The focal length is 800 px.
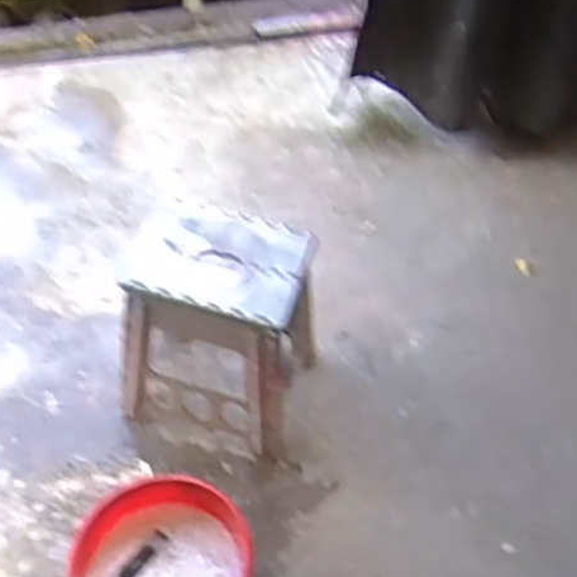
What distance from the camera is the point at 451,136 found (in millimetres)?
2193

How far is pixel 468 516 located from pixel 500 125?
3.836ft

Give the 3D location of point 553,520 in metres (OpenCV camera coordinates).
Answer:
(0.537, 0.470, 1.604)

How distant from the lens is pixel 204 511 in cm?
129.2

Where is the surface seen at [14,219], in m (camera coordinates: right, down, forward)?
(-0.656, -0.165, 1.913)

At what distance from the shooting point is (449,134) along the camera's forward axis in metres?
2.200

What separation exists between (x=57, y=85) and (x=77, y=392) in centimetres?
101.5

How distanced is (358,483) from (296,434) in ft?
0.506

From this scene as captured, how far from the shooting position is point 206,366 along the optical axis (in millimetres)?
1678

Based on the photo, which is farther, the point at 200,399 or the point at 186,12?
the point at 186,12

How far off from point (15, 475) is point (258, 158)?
998 mm

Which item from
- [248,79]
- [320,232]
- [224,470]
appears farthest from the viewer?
[248,79]

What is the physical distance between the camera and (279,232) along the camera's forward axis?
1.412 meters

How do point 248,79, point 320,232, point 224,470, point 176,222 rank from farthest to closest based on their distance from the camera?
point 248,79 > point 320,232 > point 224,470 > point 176,222

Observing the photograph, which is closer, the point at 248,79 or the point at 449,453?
the point at 449,453

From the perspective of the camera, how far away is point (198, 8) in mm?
2560

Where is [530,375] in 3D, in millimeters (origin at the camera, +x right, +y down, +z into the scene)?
(534, 191, 1754)

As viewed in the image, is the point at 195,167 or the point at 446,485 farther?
the point at 195,167

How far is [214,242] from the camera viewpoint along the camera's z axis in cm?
138.7

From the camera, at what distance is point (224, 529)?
1.288 metres

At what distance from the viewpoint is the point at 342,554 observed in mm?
1451

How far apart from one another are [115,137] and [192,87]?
27.8cm

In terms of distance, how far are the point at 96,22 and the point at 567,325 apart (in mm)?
1689
